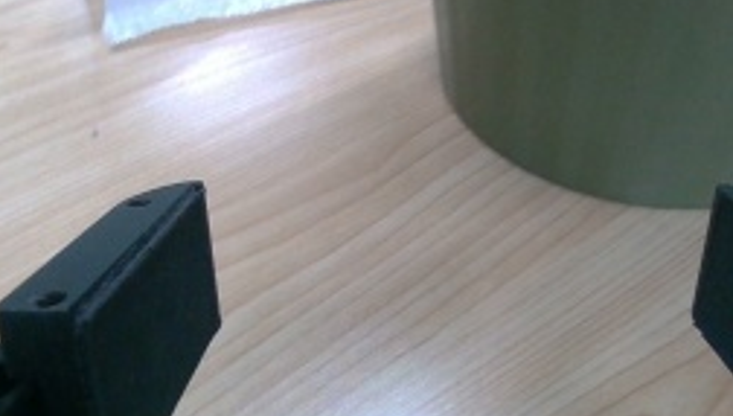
Pick the nearer of the spot at pixel (301, 161) and the bucket at (690, 33). Tell me briefly. The nearer one is the bucket at (690, 33).
How far from the camera would you say the spot at pixel (426, 187) is? Roughly is fine. Tell me briefly. The depth is 0.22 m.
In this picture, how far from the camera is the spot at pixel (45, 312)? Roughly is fine. Tell me briefly. I'd say 0.07 m.
In this image, which is closer: the spot at pixel (347, 1) or the spot at pixel (519, 45)? Tell me briefly. That would be the spot at pixel (519, 45).
